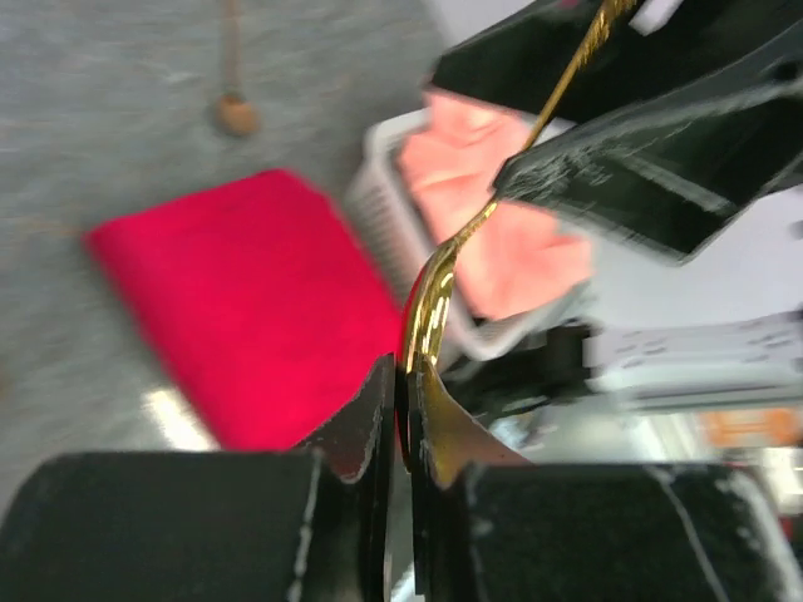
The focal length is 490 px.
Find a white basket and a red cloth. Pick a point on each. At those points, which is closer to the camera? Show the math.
White basket: at (380, 212), depth ≈ 51.6 cm
Red cloth: at (260, 304), depth ≈ 43.5 cm
Depths: 43.5 < 51.6
Answer: red cloth
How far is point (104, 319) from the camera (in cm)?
37.7
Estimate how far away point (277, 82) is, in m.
0.537
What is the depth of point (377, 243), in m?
0.552
